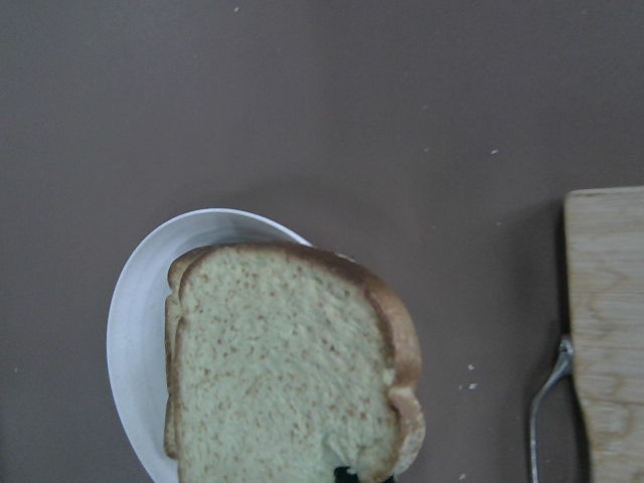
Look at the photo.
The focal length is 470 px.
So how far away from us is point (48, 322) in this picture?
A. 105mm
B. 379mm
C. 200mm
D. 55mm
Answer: B.
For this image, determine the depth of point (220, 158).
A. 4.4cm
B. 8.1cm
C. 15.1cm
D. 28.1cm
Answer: D.
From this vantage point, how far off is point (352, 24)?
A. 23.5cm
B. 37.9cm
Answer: A.
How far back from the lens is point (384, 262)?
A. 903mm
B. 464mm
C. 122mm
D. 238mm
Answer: D.
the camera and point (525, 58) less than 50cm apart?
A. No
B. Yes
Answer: B.
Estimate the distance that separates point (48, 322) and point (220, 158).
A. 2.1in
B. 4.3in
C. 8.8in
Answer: C.
